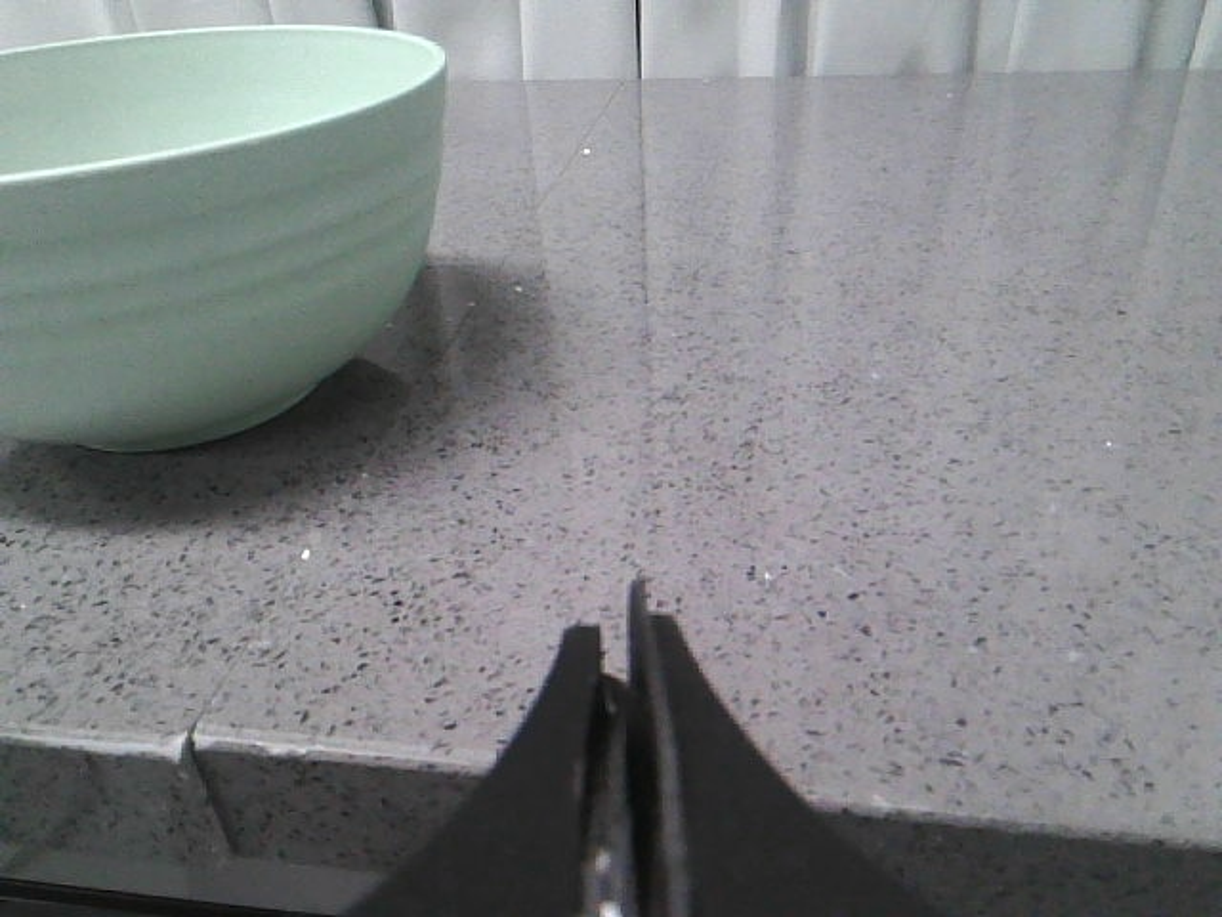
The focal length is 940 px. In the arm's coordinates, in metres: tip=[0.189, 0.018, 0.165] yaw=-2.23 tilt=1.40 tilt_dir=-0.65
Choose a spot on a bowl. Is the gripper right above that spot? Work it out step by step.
Bowl: pixel (218, 191)
Going straight down, the gripper lands: below the image
Error right in the image ≈ -0.085 m
Error up in the image ≈ 0.120 m
Image right, in the arm's axes = (cos(yaw), sin(yaw)) = (cos(-2.23), sin(-2.23)) = (-0.612, -0.790)
Image up, in the arm's axes = (-sin(yaw), cos(yaw)) = (0.790, -0.612)
Move = error right · image right + error up · image up = -0.085 · (-0.612, -0.790) + 0.120 · (0.790, -0.612) = (0.147, -0.006) m
New position = tip + move = (0.189, 0.018) + (0.147, -0.006) = (0.336, 0.012) m
Length of the move = √(0.147² + (-0.006)²) = 0.147 m
Lined up (within 0.02 m)? 0.147 ≥ 0.02, so no
